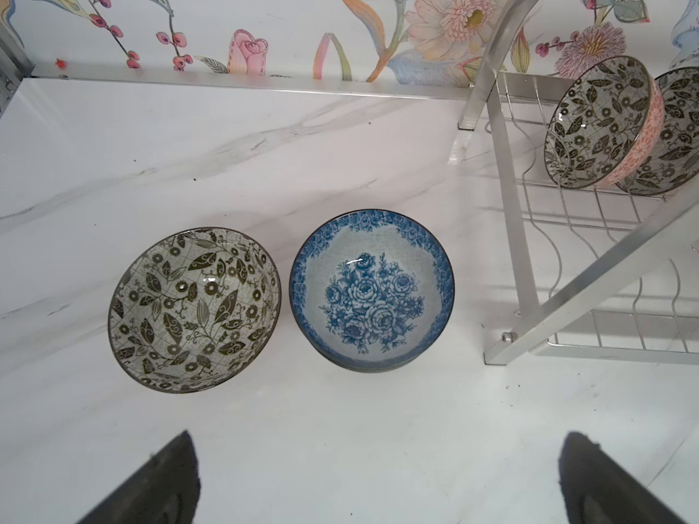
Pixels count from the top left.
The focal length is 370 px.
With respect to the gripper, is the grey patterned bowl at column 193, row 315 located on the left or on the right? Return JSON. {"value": "left"}
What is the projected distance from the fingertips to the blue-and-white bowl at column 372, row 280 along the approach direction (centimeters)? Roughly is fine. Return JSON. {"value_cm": 21}
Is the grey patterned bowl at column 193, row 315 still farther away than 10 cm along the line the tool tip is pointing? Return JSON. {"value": true}
